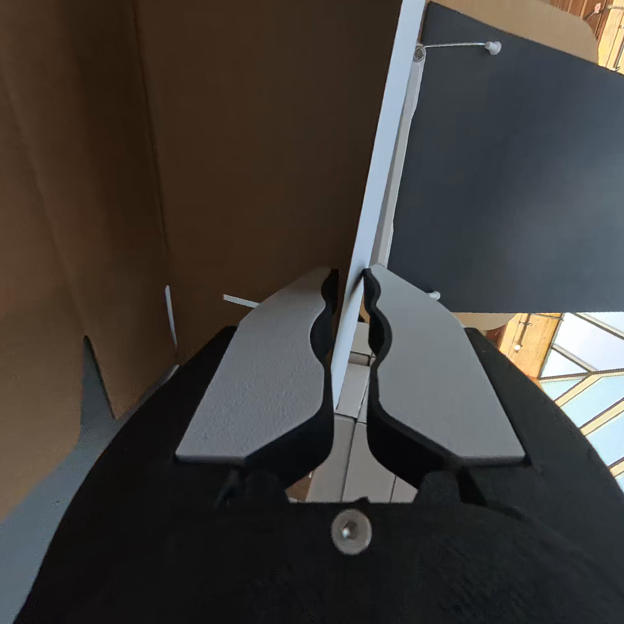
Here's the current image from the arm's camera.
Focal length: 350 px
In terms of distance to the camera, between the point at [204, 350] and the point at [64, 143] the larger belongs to the point at [64, 143].
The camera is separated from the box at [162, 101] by 14.2 cm.
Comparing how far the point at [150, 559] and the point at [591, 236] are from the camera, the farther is the point at [591, 236].
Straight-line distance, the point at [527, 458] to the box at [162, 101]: 17.0 cm.
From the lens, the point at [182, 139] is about 14.7 cm away.
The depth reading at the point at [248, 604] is 4.7 cm.
